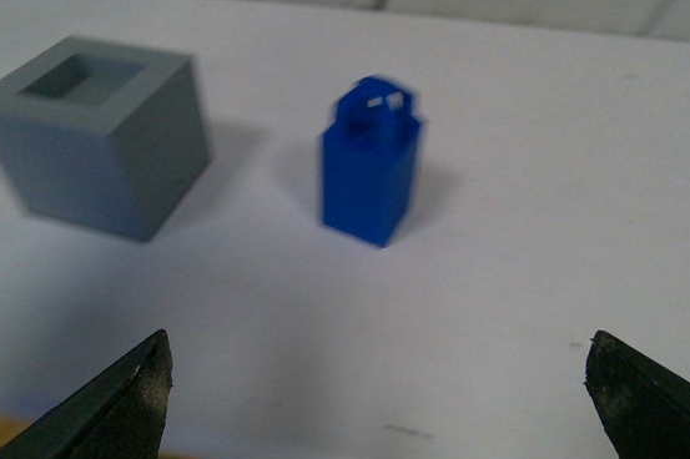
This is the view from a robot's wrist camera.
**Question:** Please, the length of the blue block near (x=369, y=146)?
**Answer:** 9.4 centimetres

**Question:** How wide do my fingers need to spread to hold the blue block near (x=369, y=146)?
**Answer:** 5.2 centimetres

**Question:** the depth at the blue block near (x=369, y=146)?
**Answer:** 26.3 centimetres

